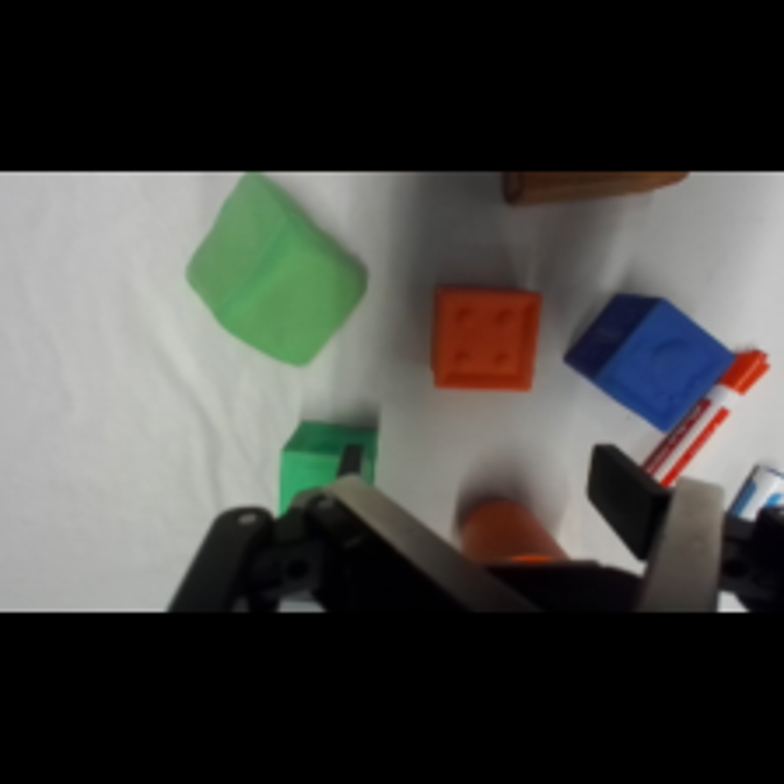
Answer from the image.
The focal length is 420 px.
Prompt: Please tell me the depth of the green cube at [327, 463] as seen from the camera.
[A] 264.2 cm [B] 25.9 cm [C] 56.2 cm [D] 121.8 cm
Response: B

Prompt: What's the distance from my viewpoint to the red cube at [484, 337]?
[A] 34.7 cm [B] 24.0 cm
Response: B

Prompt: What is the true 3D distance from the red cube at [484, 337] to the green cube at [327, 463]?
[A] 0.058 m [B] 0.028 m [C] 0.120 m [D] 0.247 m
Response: C

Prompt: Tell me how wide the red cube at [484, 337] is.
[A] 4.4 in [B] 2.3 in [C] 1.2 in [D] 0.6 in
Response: B

